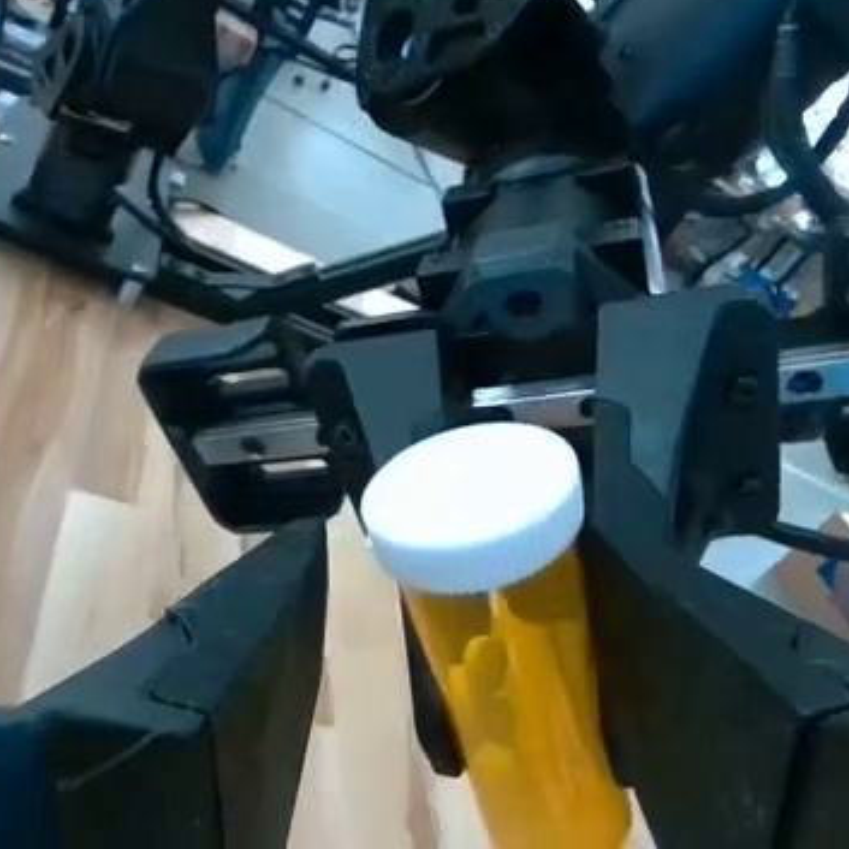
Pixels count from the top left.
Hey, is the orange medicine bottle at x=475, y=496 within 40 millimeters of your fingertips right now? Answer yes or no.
Yes

